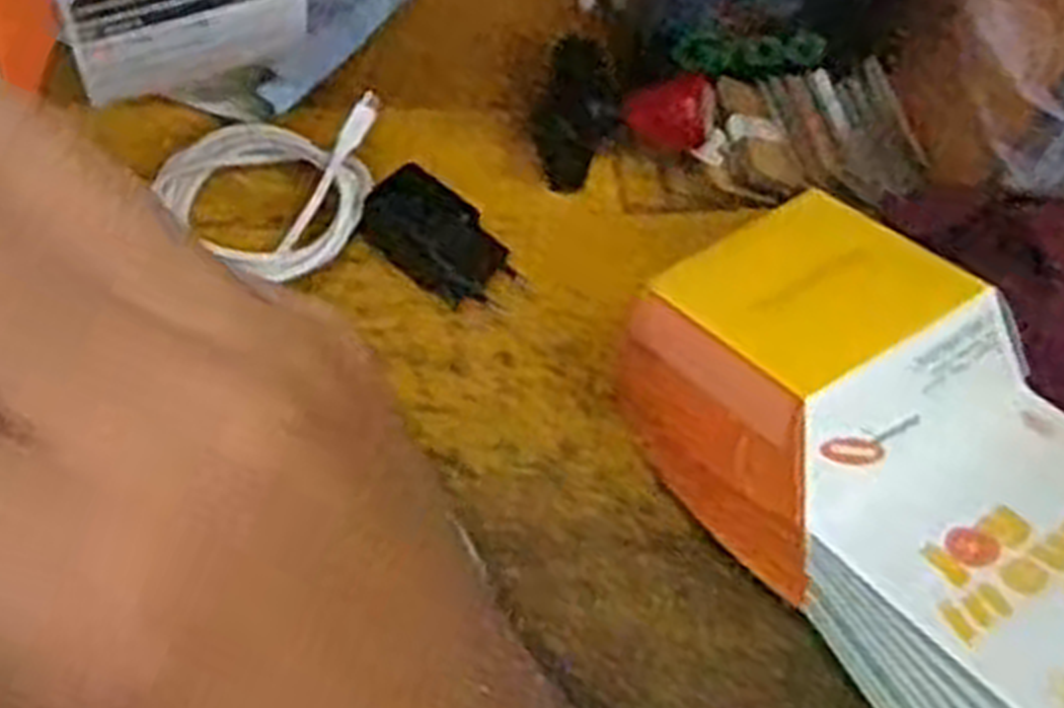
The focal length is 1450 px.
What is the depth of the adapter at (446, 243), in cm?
62.3
